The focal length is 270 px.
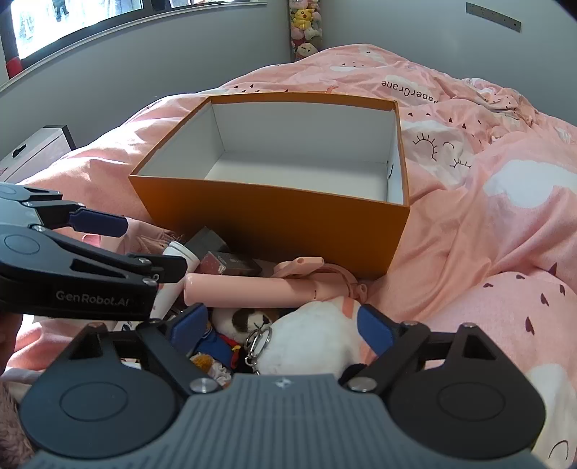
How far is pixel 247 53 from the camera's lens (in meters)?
1.65

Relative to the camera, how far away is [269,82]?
0.71m

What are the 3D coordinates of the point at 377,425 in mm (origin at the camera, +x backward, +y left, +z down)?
(-42, -18, 35)

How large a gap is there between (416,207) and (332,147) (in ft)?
0.53

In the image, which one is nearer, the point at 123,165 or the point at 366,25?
the point at 123,165

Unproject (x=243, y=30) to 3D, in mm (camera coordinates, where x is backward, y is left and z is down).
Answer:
(-1493, 288, -1534)

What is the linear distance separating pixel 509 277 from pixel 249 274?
25.6cm

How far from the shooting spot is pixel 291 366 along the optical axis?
178 millimetres

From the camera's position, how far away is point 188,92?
146.7 centimetres

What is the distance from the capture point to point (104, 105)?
3.549 feet

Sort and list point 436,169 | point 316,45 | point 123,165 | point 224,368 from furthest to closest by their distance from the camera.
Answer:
point 316,45
point 436,169
point 123,165
point 224,368

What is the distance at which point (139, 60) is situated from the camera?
43.22 inches

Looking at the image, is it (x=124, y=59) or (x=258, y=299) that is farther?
(x=124, y=59)

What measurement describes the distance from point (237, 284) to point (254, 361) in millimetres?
66

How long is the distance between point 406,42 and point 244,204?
2160 millimetres

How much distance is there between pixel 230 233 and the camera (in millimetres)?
296

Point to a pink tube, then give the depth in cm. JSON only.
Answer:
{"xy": [249, 290], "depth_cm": 22.8}

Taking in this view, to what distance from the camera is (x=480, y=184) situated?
1.062 feet

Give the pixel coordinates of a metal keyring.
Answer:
(258, 341)
